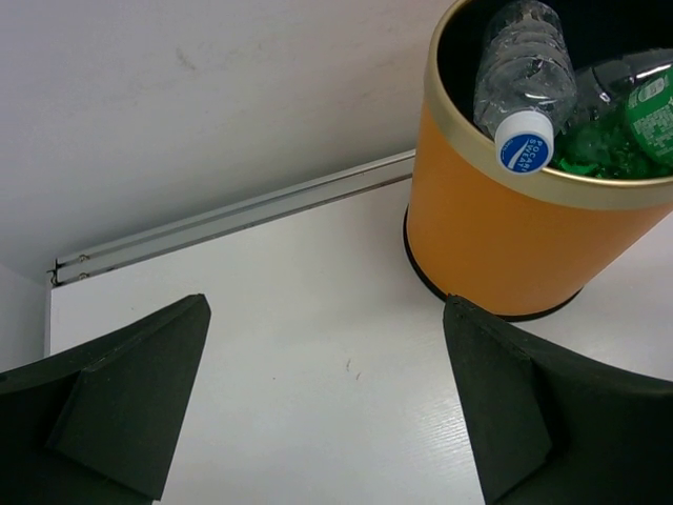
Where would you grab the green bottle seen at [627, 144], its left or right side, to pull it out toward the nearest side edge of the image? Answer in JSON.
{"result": "right"}
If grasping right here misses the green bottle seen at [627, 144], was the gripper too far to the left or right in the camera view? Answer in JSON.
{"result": "left"}
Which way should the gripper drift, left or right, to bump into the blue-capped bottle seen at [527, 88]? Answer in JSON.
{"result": "right"}
